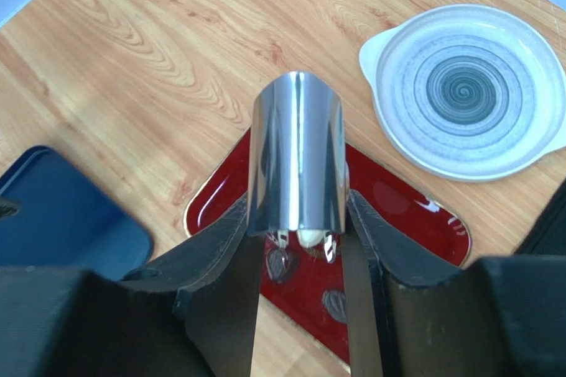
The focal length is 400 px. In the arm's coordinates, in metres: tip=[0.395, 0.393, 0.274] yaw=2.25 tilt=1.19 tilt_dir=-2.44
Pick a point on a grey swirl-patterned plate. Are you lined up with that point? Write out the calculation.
Grey swirl-patterned plate: pixel (478, 104)
Spot straight below the gripper: (299, 197)
Error right in the picture ≈ 0.163 m
Error up in the picture ≈ 0.140 m
Picture right, in the arm's axes = (cos(yaw), sin(yaw)) = (cos(2.25), sin(2.25)) = (-0.628, 0.778)
Picture up, in the arm's axes = (-sin(yaw), cos(yaw)) = (-0.778, -0.628)
Move = error right * picture right + error up * picture up = 0.163 * (-0.628, 0.778) + 0.140 * (-0.778, -0.628) = (-0.211, 0.039) m
Goal = tip + move = (0.395, 0.393) + (-0.211, 0.039) = (0.184, 0.432) m
Distance to move = sqrt((-0.211)^2 + 0.039^2) = 0.215 m
Lined up (within 0.02 m)? 0.215 >= 0.02, so no
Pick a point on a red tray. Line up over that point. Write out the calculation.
Red tray: pixel (428, 223)
Spot straight below the gripper: (299, 197)
Error right in the picture ≈ 0.105 m
Error up in the picture ≈ 0.022 m (as if seen from straight overhead; perspective puts the point's pixel below the landing spot)
Picture right, in the arm's axes = (cos(yaw), sin(yaw)) = (cos(2.25), sin(2.25)) = (-0.628, 0.778)
Picture up, in the arm's axes = (-sin(yaw), cos(yaw)) = (-0.778, -0.628)
Move = error right * picture right + error up * picture up = 0.105 * (-0.628, 0.778) + 0.022 * (-0.778, -0.628) = (-0.083, 0.068) m
Goal = tip + move = (0.395, 0.393) + (-0.083, 0.068) = (0.312, 0.461) m
Distance to move = sqrt((-0.083)^2 + 0.068^2) = 0.107 m
Already lined up (within 0.02 m)? 0.107 >= 0.02, so no
